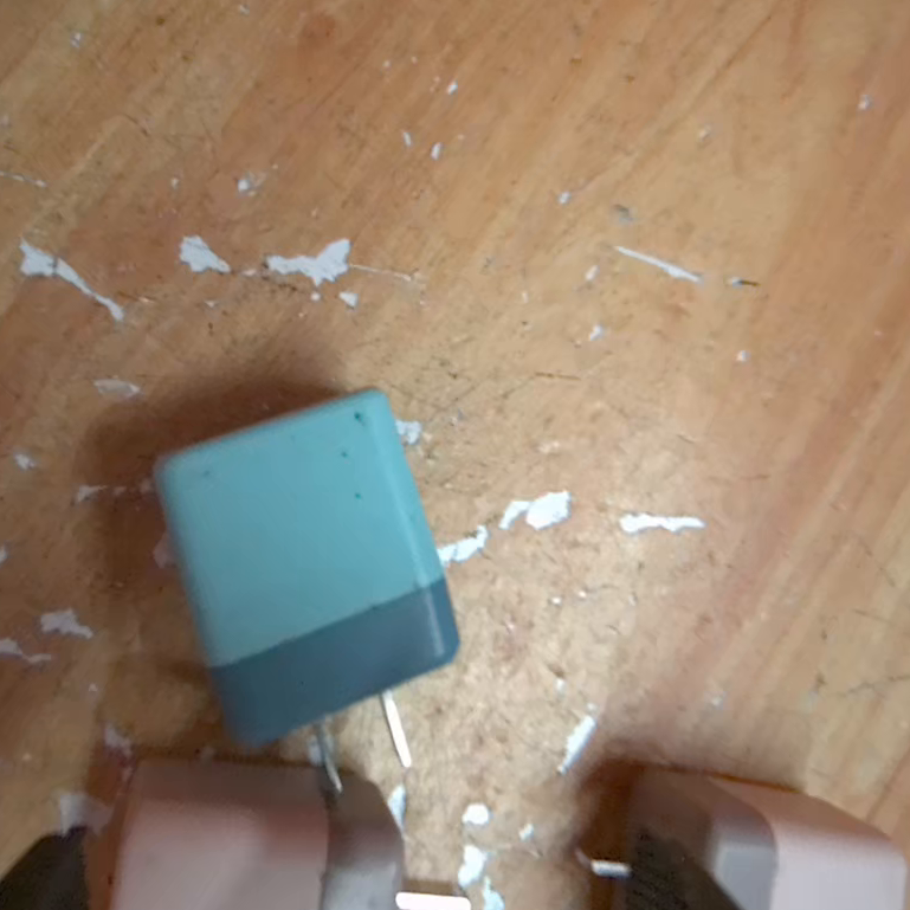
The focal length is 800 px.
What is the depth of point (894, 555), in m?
0.18
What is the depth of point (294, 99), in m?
0.15
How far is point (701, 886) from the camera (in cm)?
8.2
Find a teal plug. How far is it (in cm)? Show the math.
Pixel: (299, 526)
Opposite edges: (262, 422), (352, 703)
Size in the image = sqrt((352 - 262)**2 + (703 - 422)**2) = 295 px
Real size ~ 4.4 cm
Distance from the camera = focal length * real size / size in the image = 800 * 4.4 / 295 = 11.9 cm
